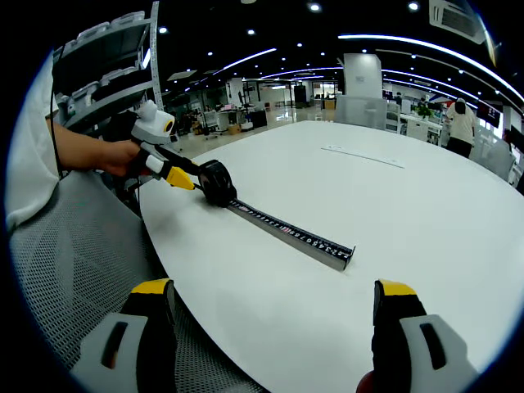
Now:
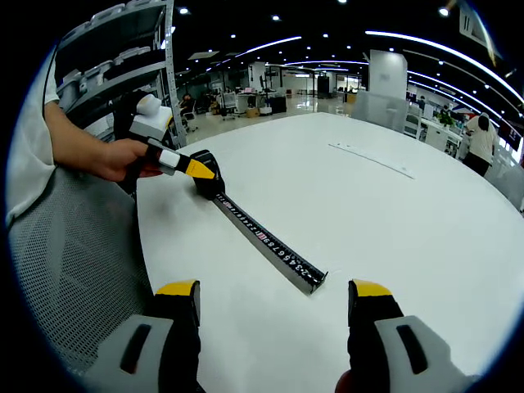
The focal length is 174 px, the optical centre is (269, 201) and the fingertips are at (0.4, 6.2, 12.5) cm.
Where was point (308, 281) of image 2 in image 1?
[340, 258]
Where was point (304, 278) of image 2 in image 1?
[336, 256]
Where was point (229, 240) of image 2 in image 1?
[254, 239]
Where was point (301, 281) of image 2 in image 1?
[334, 259]
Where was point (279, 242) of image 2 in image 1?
[304, 232]
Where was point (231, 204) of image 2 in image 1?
[247, 207]
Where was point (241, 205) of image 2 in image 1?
[256, 207]
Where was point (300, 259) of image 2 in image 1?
[327, 242]
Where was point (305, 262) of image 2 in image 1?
[332, 243]
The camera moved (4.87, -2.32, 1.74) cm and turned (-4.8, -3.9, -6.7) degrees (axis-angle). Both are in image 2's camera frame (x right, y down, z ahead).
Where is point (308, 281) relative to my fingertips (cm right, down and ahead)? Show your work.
In image 1: (340, 258)
Lens distortion: too large to triangulate
Estimated depth ≈ 17.2 cm
Right of the camera ≈ 4.3 cm
Down from the camera ≈ 8.7 cm
Offset = (right, down, depth) − fingertips = (4.3, 8.7, 17.2) − (0.4, 6.2, 12.5) = (3.9, 2.5, 4.7) cm
Would closing now pinch that exact spot? no
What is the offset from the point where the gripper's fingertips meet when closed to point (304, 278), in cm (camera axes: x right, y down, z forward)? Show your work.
In image 1: (336, 256)
Lens distortion: too large to triangulate
Estimated depth ≈ 17.5 cm
Right of the camera ≈ 3.8 cm
Down from the camera ≈ 8.5 cm
Offset = (right, down, depth) − fingertips = (3.8, 8.5, 17.5) − (0.4, 6.2, 12.5) = (3.4, 2.3, 5.0) cm
Would closing now pinch that exact spot? no
